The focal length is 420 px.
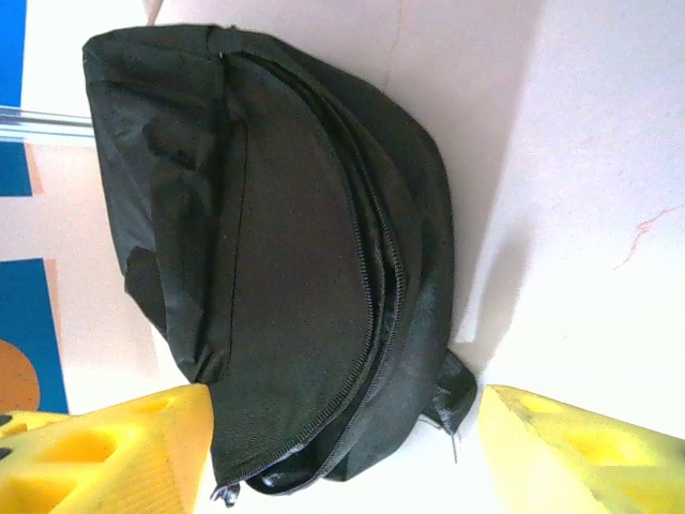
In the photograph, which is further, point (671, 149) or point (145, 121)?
point (145, 121)

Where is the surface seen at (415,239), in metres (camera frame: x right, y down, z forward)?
(0.032, -0.008, 0.181)

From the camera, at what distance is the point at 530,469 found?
0.231 ft

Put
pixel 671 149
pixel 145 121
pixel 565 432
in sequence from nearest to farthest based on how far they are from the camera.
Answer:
pixel 565 432, pixel 671 149, pixel 145 121

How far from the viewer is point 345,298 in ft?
0.68

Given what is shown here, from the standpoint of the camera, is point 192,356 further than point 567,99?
Yes

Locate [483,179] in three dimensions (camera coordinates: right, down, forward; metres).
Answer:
(0.075, -0.041, 0.221)

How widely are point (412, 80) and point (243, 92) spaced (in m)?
0.10

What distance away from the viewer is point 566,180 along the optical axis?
0.623ft

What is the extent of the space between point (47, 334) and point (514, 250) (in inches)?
27.44

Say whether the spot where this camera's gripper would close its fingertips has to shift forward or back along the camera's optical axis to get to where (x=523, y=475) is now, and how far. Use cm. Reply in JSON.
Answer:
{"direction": "back", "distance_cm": 2.1}

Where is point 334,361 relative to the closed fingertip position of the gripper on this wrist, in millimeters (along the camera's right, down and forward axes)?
(-4, 19, 118)

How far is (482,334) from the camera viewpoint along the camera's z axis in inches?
9.11

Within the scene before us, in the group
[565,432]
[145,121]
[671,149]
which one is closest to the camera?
[565,432]

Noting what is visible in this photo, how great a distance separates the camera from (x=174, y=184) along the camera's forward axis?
0.999 ft

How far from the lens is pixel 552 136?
0.19 m

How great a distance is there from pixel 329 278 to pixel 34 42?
62.3cm

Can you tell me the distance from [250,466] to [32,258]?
0.64 m

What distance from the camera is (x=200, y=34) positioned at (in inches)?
10.48

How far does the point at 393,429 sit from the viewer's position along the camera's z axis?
0.822ft

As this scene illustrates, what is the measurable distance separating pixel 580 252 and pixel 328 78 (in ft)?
0.48

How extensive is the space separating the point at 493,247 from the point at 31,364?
0.69 meters

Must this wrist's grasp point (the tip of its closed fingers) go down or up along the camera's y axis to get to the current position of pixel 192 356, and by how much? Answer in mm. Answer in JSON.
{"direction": "down", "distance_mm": 49}

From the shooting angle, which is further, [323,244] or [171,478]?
[323,244]

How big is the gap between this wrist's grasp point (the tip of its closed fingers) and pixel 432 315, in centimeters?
13.2

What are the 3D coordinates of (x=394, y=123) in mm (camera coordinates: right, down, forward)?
(26, -65, 204)

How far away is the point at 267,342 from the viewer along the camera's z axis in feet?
0.92
